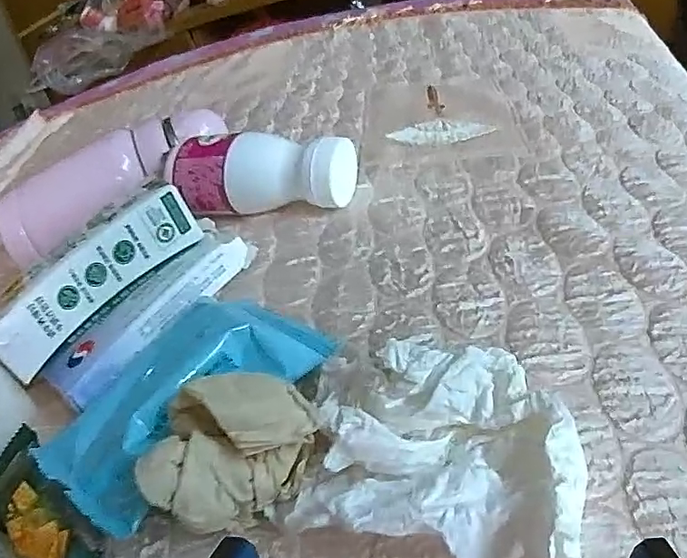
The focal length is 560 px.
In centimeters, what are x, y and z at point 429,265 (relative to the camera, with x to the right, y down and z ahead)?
(3.9, -0.7, 25.8)

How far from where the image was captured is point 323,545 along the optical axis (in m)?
0.168

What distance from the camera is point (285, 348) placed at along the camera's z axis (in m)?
0.219

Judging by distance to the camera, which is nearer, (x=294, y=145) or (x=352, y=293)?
(x=352, y=293)

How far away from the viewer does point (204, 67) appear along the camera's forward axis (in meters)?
0.662

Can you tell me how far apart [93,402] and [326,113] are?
0.285 metres

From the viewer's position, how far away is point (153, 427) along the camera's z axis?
0.192 metres

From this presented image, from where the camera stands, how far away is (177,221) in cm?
27.3

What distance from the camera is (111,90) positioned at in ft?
2.513

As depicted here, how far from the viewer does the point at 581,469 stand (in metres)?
0.150

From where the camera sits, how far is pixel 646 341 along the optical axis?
0.193 m

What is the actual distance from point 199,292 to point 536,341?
0.526 feet

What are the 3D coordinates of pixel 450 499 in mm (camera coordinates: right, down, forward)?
(30, 64, 151)

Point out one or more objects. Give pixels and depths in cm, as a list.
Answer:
- pink label (202, 173): 31.0 cm
- crumpled white tissue (466, 455): 16.1 cm
- beige wad (230, 455): 16.4 cm
- pink quilted cover (612, 256): 23.2 cm

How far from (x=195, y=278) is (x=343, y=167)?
9.8 cm

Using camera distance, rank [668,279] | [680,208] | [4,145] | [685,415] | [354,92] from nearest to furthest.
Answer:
1. [685,415]
2. [668,279]
3. [680,208]
4. [354,92]
5. [4,145]

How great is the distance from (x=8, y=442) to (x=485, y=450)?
0.226 metres

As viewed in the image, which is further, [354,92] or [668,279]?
[354,92]
